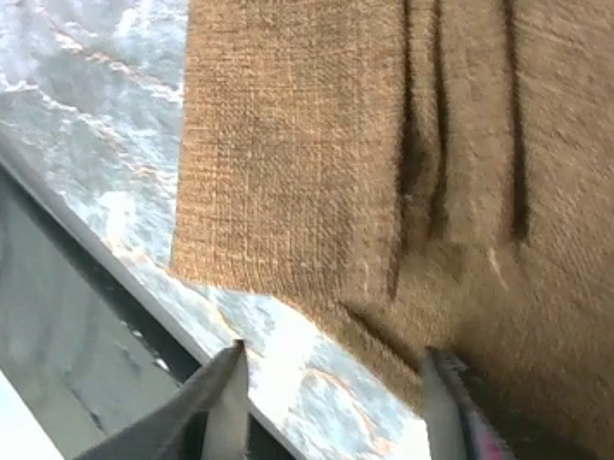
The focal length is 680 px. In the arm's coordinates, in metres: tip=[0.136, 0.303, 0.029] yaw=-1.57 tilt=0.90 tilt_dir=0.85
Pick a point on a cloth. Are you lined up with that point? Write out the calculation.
Cloth: at (549, 118)
Where the gripper would land, going straight down: (386, 341)
Offset right in the image ≈ 0.036 m
Offset up in the image ≈ 0.055 m
Image right, in the arm's axes = (cos(yaw), sin(yaw)) = (cos(-1.57), sin(-1.57)) = (0.001, -1.000)
Image up, in the arm's axes = (-sin(yaw), cos(yaw)) = (1.000, 0.001)
Move = offset right * image right + offset up * image up = 0.036 * (0.001, -1.000) + 0.055 * (1.000, 0.001) = (0.055, -0.036) m
New position = tip + move = (0.136, 0.303) + (0.055, -0.036) = (0.191, 0.267) m
Length of the move = sqrt(0.055^2 + (-0.036)^2) = 0.066 m
Lined up (within 0.02 m)? 0.066 >= 0.02, so no
